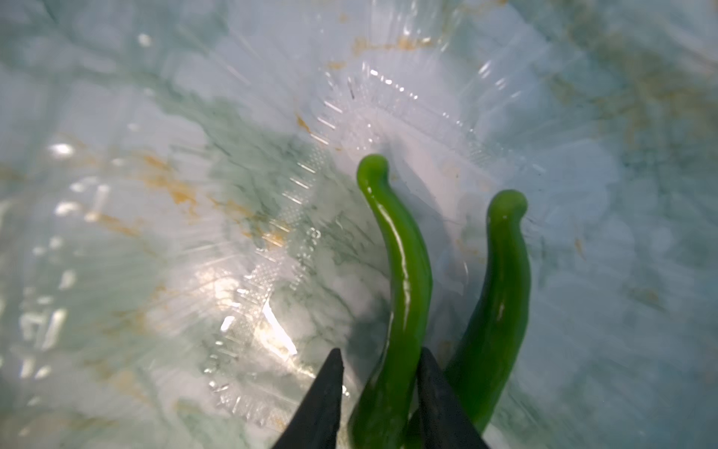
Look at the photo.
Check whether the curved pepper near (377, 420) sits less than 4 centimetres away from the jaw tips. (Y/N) Y.
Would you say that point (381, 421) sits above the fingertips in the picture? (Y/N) N.
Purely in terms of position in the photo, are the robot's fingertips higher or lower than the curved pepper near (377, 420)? Higher.
